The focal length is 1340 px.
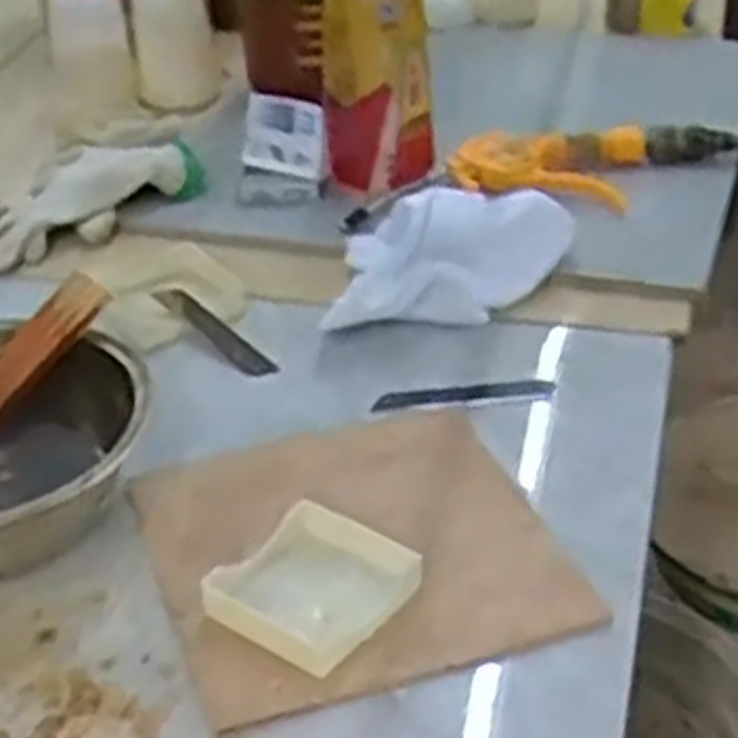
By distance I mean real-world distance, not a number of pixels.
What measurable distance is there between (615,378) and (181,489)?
9.84 inches

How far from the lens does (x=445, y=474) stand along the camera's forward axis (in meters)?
0.685

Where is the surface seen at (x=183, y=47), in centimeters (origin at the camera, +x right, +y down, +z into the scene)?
(-14.7, -25.3, 107.4)

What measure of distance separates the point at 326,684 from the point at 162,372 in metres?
0.270

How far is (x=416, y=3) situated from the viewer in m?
0.874

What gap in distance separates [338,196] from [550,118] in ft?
1.497

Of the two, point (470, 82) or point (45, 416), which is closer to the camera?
point (45, 416)

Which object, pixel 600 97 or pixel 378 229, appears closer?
pixel 378 229

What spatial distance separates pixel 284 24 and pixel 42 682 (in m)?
0.598

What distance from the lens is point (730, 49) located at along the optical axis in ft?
3.732

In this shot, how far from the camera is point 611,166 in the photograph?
94.2 cm

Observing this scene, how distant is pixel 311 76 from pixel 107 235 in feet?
0.686

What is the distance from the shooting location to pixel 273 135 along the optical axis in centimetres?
95.5

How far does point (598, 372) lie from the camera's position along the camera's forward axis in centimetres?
75.2

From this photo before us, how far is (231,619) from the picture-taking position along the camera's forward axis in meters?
0.580

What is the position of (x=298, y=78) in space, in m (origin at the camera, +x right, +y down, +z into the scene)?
(-0.053, -0.217, 1.023)

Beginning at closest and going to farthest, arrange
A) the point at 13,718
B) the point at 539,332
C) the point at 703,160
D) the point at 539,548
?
1. the point at 13,718
2. the point at 539,548
3. the point at 539,332
4. the point at 703,160

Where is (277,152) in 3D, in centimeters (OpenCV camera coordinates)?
(-6.4, -15.0, 94.2)

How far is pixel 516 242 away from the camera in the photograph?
0.803m

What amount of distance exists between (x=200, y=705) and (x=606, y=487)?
0.795 feet

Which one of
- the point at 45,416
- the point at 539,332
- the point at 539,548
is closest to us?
the point at 539,548

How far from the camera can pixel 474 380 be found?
0.742 metres

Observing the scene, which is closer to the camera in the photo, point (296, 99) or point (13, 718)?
point (13, 718)
